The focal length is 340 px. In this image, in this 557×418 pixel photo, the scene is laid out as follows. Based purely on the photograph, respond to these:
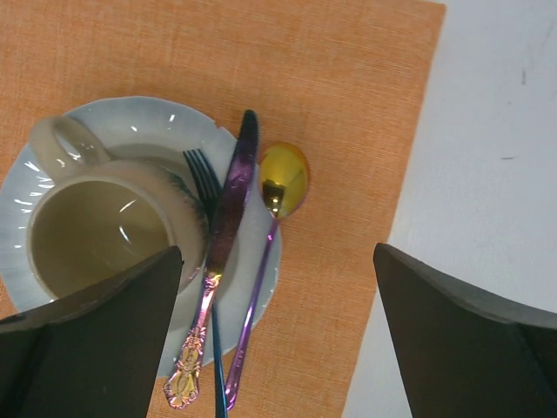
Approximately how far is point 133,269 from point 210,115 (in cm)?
18.4

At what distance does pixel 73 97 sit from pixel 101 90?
0.89 inches

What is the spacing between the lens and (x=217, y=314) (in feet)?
0.82

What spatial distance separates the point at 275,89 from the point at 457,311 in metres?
0.23

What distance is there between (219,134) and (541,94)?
272 millimetres

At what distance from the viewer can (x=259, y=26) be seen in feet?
0.85

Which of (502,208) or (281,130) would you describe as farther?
(502,208)

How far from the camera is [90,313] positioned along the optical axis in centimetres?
8.0

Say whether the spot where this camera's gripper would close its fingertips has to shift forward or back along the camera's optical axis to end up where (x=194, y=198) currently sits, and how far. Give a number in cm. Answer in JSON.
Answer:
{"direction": "forward", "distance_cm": 7.2}

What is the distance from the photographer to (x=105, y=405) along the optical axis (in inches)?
3.40

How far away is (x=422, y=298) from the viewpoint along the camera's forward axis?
102 mm

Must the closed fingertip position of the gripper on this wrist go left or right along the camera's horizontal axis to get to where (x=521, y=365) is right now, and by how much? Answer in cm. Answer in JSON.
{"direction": "right", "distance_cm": 4.5}

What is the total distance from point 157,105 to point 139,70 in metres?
0.06

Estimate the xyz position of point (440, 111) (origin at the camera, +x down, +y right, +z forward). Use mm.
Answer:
(-86, 136, 284)

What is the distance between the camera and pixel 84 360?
0.252 ft

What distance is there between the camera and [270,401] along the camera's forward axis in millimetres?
294

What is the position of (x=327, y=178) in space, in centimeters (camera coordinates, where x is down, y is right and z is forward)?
(-2.9, 3.9, 27.4)

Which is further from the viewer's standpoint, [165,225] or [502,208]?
[502,208]

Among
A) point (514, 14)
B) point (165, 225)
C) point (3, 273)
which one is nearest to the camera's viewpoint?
point (165, 225)

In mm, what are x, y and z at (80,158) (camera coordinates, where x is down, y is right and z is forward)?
(-35, -127, 215)

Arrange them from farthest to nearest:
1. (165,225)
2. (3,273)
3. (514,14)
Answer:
(514,14), (3,273), (165,225)

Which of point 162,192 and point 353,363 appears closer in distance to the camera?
point 162,192

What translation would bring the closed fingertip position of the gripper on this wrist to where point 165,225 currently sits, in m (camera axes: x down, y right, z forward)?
(-0.011, -0.061, 0.035)

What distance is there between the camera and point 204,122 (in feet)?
0.77

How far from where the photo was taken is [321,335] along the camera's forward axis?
0.947 ft

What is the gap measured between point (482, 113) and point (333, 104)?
13.0 cm

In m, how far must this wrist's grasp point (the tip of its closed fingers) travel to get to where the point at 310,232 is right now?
0.14
